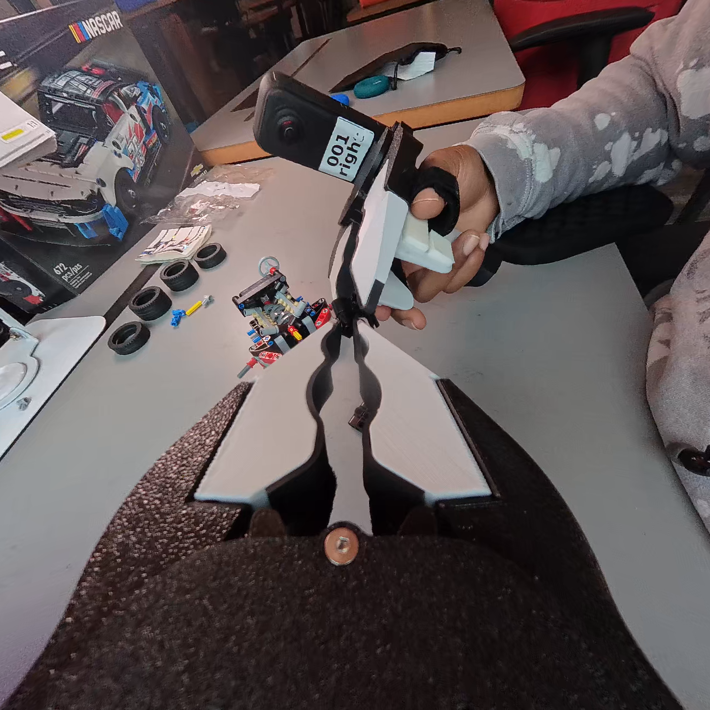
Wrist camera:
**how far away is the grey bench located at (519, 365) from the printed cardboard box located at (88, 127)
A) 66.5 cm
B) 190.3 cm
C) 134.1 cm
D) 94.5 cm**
A) 66.5 cm

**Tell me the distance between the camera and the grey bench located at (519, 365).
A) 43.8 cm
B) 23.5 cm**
B) 23.5 cm

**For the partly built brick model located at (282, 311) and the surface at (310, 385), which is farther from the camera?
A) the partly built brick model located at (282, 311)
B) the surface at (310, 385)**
A) the partly built brick model located at (282, 311)

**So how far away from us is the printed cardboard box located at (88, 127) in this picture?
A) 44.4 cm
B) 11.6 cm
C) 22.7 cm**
A) 44.4 cm

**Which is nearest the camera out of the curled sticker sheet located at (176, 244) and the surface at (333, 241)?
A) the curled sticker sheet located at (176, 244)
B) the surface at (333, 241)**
B) the surface at (333, 241)

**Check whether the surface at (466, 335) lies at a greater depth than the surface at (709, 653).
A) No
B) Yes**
B) Yes

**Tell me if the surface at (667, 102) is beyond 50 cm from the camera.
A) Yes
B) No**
B) No

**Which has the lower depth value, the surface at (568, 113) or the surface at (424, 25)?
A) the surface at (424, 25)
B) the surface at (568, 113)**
B) the surface at (568, 113)

